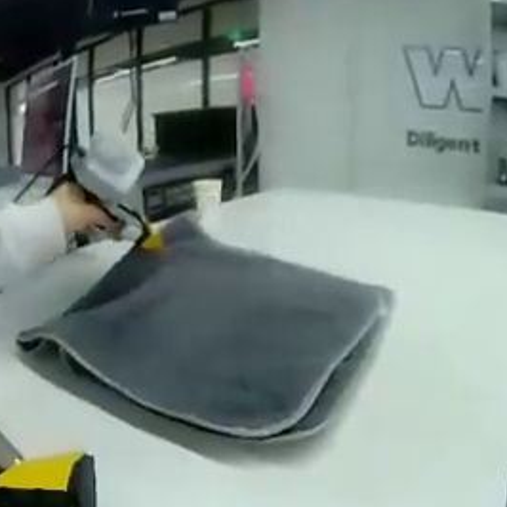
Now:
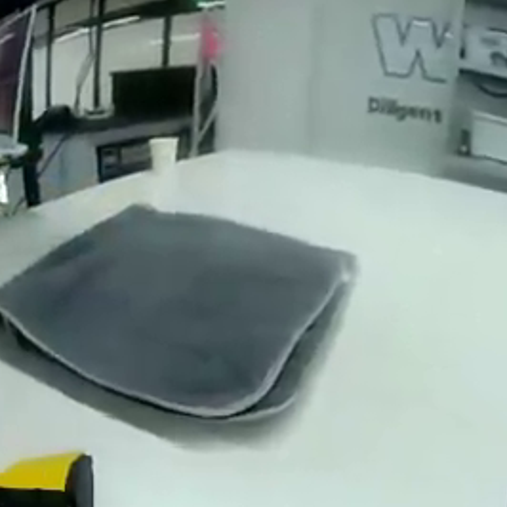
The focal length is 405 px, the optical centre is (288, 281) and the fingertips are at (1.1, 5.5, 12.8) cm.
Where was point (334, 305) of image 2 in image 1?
[370, 339]
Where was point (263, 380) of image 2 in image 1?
[300, 405]
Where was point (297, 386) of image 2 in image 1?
[332, 411]
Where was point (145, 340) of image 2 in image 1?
[189, 368]
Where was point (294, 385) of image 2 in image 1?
[329, 411]
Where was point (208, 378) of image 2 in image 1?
[247, 402]
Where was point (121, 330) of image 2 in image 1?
[167, 359]
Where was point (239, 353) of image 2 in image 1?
[277, 381]
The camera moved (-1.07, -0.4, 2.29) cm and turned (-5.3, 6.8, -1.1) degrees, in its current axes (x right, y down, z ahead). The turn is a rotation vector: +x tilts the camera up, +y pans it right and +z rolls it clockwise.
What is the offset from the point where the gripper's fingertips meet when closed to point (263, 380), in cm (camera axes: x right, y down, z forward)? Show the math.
Same point in image 1: (300, 405)
Lens distortion: too large to triangulate
Estimated depth: about 27.6 cm
Right of the camera: about -1.7 cm
Down from the camera: about 6.9 cm
Offset = (right, down, depth) - fingertips = (-1.7, 6.9, 27.6) - (1.1, 5.5, 12.8) = (-2.8, 1.4, 14.8) cm
Is that point where the fingertips would close? no
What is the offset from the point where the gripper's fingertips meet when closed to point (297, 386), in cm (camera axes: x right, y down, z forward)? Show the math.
Same point in image 1: (332, 411)
Lens distortion: too large to triangulate
Estimated depth: about 27.8 cm
Right of the camera: about 0.6 cm
Down from the camera: about 7.4 cm
Offset = (right, down, depth) - fingertips = (0.6, 7.4, 27.8) - (1.1, 5.5, 12.8) = (-0.5, 1.9, 15.0) cm
Is that point where the fingertips would close? no
